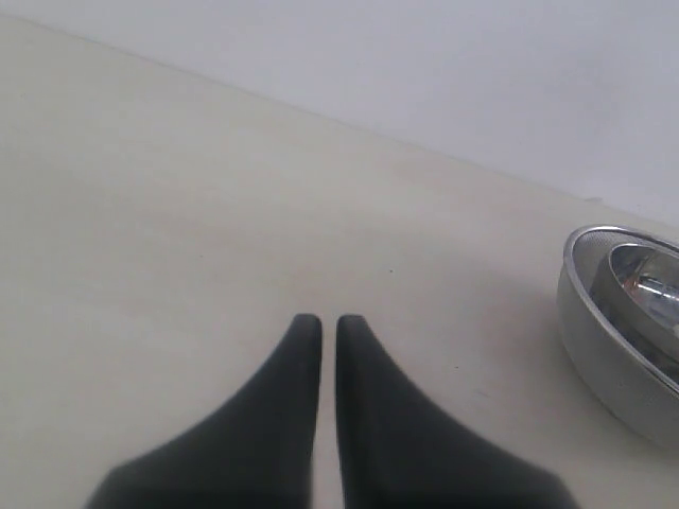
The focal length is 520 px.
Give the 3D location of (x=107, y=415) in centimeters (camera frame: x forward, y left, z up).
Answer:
(26.4, 11.5, -9.2)

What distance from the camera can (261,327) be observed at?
34.0cm

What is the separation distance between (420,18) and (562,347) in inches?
14.42

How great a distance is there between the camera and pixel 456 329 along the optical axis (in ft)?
1.297

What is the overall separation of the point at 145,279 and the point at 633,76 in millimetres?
544

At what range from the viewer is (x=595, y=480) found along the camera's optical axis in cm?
31.8

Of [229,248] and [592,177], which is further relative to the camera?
[592,177]

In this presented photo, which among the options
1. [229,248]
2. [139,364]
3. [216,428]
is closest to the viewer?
[216,428]

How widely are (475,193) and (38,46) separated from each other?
513 mm

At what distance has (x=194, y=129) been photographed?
1.733ft

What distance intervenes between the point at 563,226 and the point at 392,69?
0.871 ft

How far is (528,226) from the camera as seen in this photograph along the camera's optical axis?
0.572 m

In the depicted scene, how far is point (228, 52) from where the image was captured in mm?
616

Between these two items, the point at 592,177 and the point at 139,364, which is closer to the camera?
the point at 139,364

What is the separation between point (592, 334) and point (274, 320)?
8.00 inches

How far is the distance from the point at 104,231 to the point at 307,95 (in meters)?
0.337

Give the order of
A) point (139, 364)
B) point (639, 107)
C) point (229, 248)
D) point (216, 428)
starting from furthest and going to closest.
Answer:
point (639, 107) > point (229, 248) > point (139, 364) > point (216, 428)

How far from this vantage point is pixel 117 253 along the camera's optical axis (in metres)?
0.356

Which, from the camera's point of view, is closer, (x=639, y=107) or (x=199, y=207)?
(x=199, y=207)

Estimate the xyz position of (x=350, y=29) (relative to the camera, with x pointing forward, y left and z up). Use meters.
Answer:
(0.582, -0.015, 0.224)

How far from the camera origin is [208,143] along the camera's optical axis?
51.4 centimetres

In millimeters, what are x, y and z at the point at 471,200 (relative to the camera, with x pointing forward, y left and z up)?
(582, -150, 34)

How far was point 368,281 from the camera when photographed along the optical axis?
0.412 m
